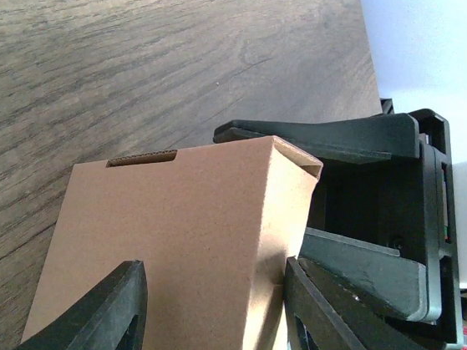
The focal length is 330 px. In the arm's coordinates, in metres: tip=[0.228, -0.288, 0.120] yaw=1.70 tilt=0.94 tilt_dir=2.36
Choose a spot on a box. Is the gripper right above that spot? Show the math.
Box: pixel (212, 215)
Going straight down, the gripper lands at: (215, 279)
Error right in the image ≈ -0.001 m
Error up in the image ≈ 0.018 m
Image right, in the arm's axes = (cos(yaw), sin(yaw)) = (cos(1.70), sin(1.70)) = (-0.129, 0.992)
Image up, in the arm's axes = (-sin(yaw), cos(yaw)) = (-0.992, -0.129)
Move = error right · image right + error up · image up = -0.001 · (-0.129, 0.992) + 0.018 · (-0.992, -0.129) = (-0.018, -0.003) m
Target = tip + move = (0.228, -0.288) + (-0.018, -0.003) = (0.210, -0.291) m
Distance to move = √((-0.018)² + (-0.003)²) = 0.018 m
Lined up (within 0.02 m)? 0.018 < 0.02, so yes
